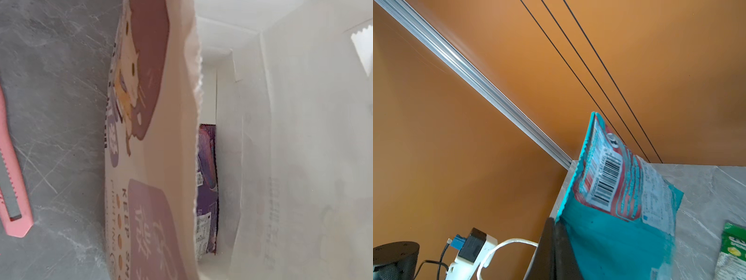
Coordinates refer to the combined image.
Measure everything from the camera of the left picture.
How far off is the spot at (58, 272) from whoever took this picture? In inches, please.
12.8 inches
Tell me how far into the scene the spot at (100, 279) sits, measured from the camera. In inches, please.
13.2 inches
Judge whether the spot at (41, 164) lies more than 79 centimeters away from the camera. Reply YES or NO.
NO
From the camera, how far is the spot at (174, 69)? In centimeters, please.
9.3 centimeters
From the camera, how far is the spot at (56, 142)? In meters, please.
0.327 meters
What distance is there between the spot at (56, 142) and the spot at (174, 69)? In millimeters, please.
266 millimeters
